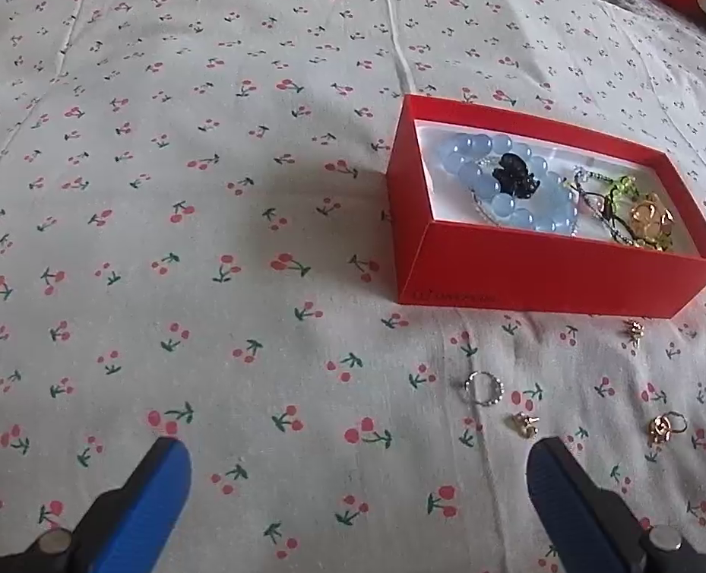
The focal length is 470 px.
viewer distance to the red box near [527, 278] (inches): 8
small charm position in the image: [632, 330]
